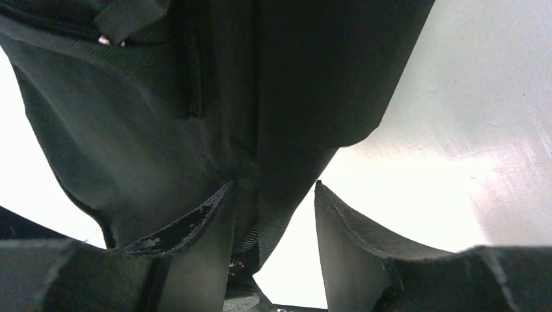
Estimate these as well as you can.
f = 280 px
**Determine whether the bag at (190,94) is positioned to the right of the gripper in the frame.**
no

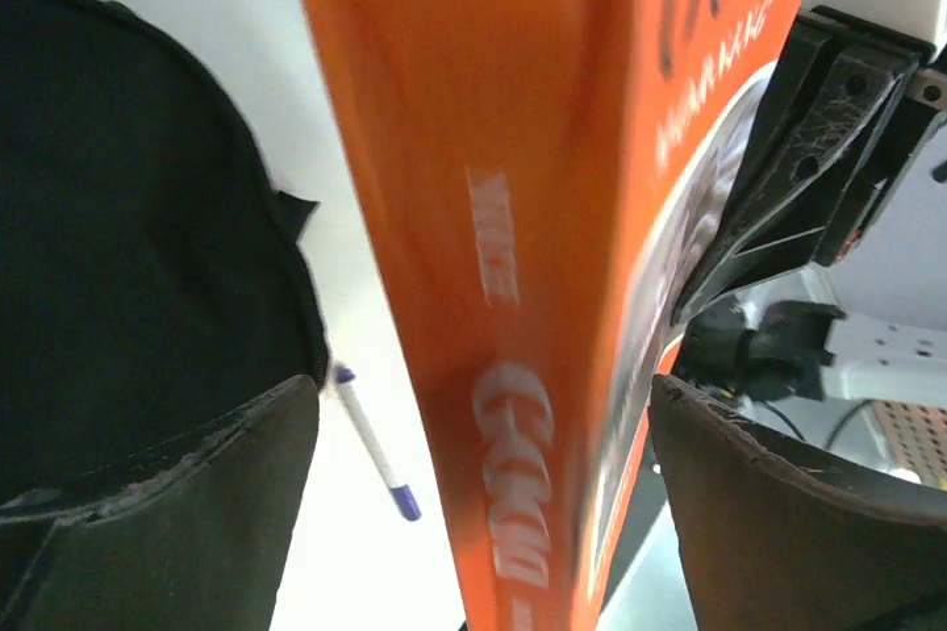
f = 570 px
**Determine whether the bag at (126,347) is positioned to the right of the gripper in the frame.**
no

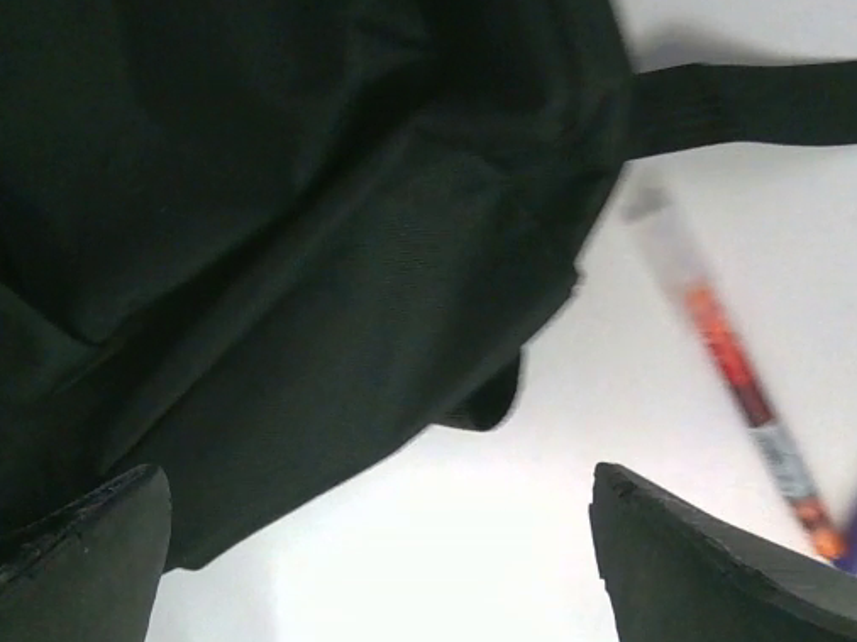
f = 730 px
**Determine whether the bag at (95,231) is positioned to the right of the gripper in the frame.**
no

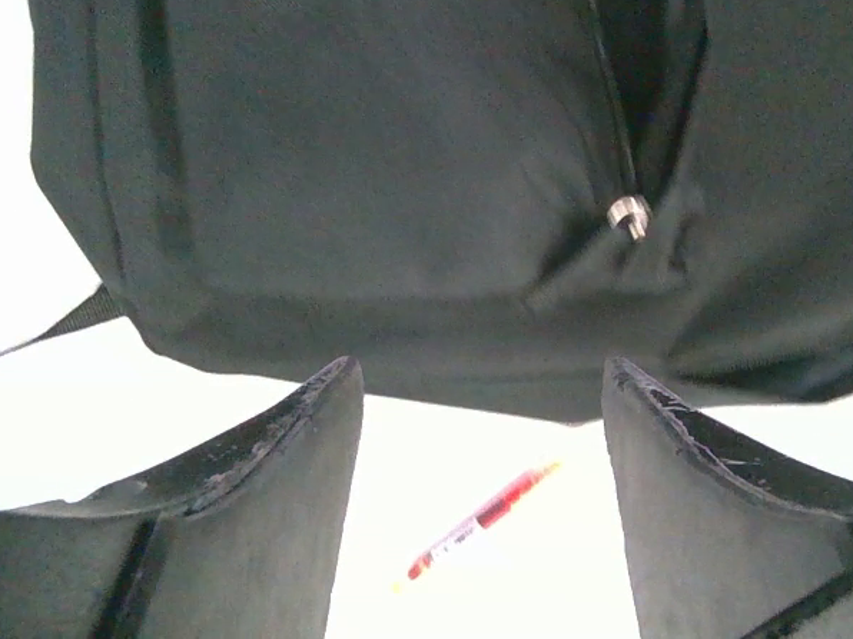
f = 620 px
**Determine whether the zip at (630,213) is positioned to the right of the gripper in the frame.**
yes

